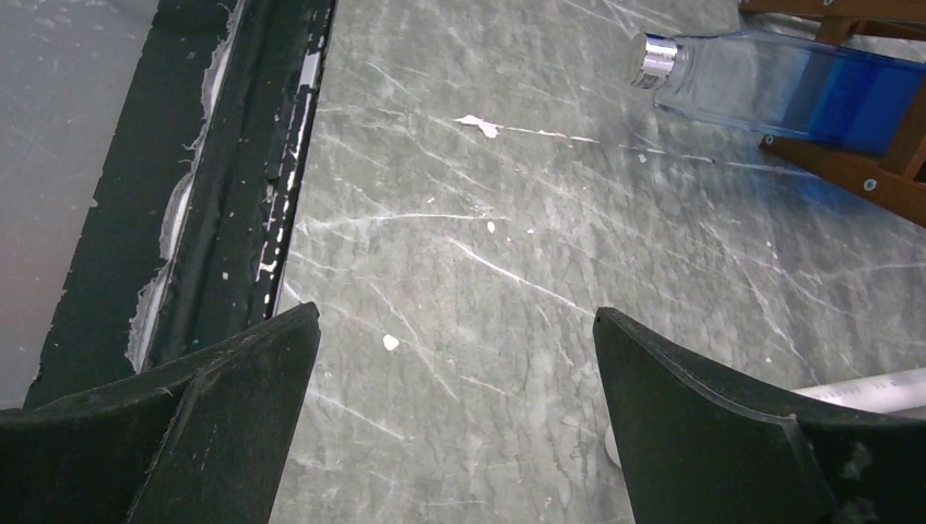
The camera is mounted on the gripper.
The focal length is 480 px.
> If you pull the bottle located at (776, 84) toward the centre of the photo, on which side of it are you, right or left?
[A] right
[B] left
B
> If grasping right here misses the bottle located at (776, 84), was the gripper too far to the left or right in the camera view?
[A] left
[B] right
A
